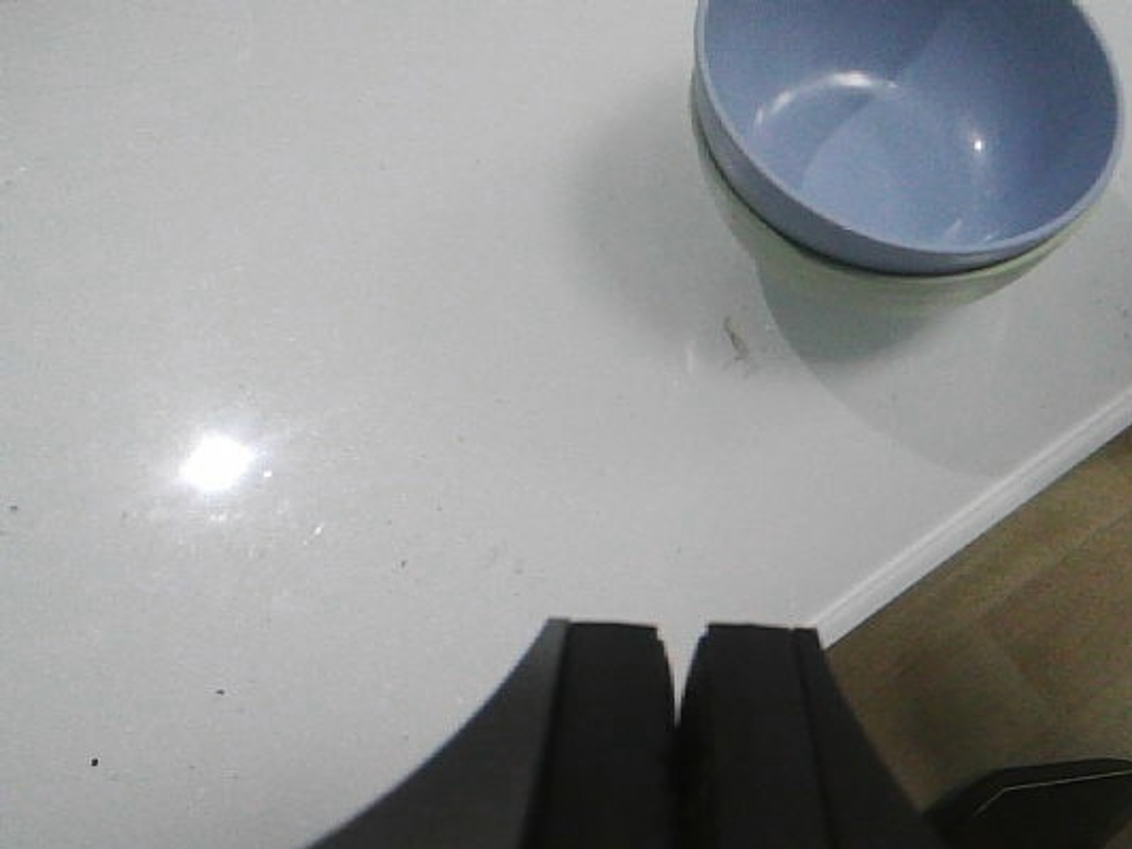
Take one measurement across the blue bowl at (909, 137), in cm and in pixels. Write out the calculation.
Actual size ≈ 12.5 cm
Opposite edges: (705, 137), (1118, 137)
Apparent size = 1118 − 705 = 413 px
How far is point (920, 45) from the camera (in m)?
0.367
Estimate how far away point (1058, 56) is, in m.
0.339
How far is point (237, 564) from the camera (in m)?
0.324
